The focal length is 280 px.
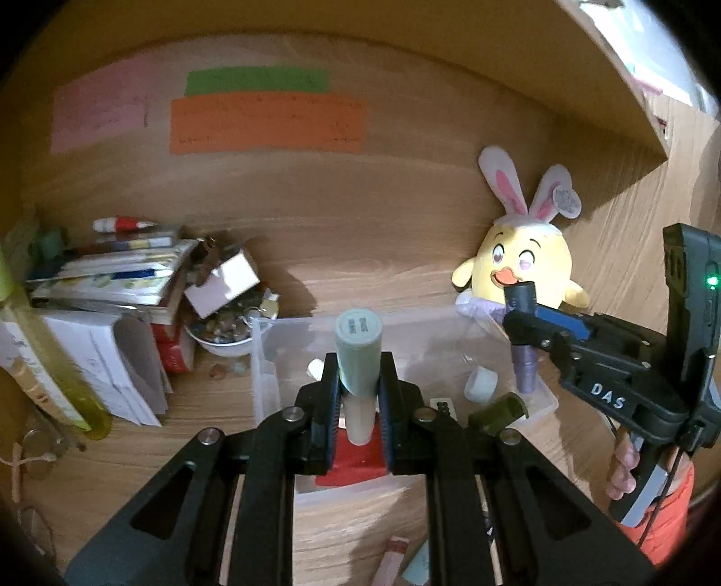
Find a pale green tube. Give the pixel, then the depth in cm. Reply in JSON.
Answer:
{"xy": [358, 356], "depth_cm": 8.8}

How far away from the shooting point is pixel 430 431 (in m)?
0.068

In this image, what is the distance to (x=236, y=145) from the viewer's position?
0.770ft

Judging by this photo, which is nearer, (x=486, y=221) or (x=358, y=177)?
(x=358, y=177)

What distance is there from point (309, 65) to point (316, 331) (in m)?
0.272

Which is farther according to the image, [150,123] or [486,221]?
[486,221]

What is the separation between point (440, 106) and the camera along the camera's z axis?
10.68 inches

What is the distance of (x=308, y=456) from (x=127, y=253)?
0.246 metres

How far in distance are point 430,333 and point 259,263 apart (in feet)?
0.728

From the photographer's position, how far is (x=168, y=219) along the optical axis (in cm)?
24.8

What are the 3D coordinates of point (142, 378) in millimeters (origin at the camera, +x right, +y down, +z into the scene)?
(-186, 74, 173)

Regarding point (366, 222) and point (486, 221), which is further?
point (486, 221)

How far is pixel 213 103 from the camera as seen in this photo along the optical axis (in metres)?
0.199

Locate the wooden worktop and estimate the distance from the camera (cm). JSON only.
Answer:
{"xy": [218, 443], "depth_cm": 6.0}

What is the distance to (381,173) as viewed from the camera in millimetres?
307

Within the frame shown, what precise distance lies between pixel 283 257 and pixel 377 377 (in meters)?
0.258

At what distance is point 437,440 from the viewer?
0.208 feet

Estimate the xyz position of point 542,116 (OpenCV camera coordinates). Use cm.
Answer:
(29.0, -27.8, 30.4)

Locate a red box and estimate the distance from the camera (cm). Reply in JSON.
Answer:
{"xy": [356, 464], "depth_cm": 18.5}

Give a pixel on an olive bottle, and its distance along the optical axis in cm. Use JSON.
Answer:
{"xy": [499, 410], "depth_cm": 22.9}

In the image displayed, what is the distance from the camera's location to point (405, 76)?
240 mm

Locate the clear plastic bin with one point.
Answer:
(266, 361)

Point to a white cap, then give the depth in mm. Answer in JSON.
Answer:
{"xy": [481, 383], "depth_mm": 270}
